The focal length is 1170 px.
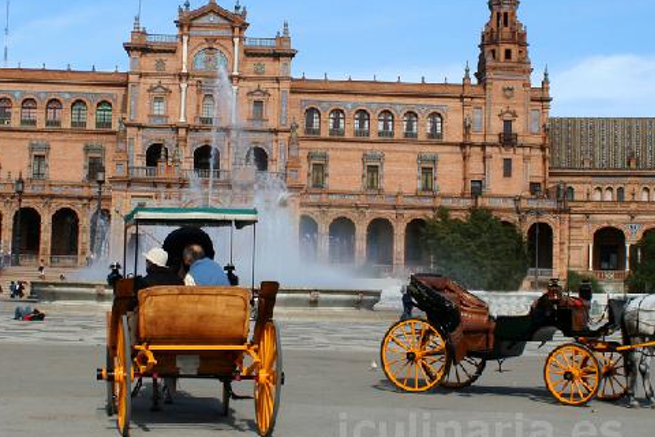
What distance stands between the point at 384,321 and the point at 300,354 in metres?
14.2

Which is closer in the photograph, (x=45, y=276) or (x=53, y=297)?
(x=53, y=297)

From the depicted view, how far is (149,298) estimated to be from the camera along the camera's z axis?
1104 centimetres

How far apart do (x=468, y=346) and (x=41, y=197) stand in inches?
2622

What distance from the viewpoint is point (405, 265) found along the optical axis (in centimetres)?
7905

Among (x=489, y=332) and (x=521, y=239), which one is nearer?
(x=489, y=332)

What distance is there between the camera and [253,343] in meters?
11.5

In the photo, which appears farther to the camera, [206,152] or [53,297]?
[206,152]

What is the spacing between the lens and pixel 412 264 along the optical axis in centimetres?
7987

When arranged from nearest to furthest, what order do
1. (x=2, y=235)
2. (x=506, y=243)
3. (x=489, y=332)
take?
(x=489, y=332) → (x=506, y=243) → (x=2, y=235)

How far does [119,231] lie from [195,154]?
8582mm

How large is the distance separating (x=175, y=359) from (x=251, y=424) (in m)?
1.28

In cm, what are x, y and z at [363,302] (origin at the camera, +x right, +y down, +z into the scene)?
(119, 278, 3884)

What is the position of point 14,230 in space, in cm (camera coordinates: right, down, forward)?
(-2091, 78, 7750)

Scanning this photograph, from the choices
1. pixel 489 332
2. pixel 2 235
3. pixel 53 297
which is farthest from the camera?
pixel 2 235

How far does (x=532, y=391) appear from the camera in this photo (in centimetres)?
1658

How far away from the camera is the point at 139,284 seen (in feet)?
40.9

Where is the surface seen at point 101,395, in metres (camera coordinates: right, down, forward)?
(-2.76, 2.16, 14.29)

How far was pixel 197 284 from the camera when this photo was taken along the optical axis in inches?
470

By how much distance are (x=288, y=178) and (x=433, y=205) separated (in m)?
10.2

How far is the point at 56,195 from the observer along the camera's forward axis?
78.4 metres

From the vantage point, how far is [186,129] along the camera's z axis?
77.8m

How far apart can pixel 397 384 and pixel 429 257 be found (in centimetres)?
5975
